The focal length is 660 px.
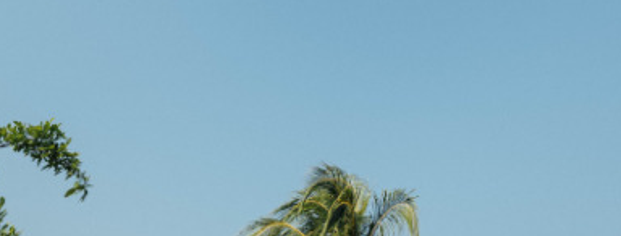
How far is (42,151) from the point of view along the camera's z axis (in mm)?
9172

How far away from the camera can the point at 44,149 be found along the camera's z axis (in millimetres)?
9168

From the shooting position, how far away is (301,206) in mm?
14707

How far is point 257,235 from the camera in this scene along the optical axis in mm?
14125

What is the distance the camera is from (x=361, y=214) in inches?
561
